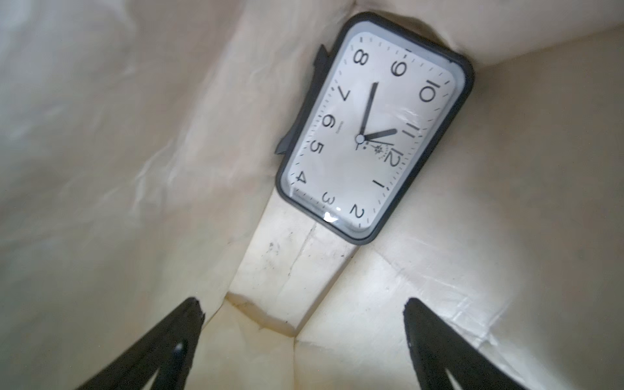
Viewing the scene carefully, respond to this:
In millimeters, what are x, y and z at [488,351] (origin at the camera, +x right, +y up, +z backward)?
(138, -113, -163)

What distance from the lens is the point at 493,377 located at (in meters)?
0.057

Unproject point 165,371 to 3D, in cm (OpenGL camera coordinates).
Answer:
(-5.0, -6.2, -8.0)

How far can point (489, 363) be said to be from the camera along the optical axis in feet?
0.200

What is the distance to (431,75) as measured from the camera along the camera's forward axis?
0.140 m

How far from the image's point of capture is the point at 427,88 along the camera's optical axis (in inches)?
5.61

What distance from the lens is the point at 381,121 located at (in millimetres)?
156

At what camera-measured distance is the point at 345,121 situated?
16.2 centimetres

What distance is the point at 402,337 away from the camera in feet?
0.633

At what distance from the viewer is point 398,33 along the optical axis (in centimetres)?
13.7

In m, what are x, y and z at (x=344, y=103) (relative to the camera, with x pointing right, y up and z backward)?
(0.030, 0.058, -0.158)

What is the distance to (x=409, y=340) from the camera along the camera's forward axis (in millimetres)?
92

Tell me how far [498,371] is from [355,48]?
0.160 m
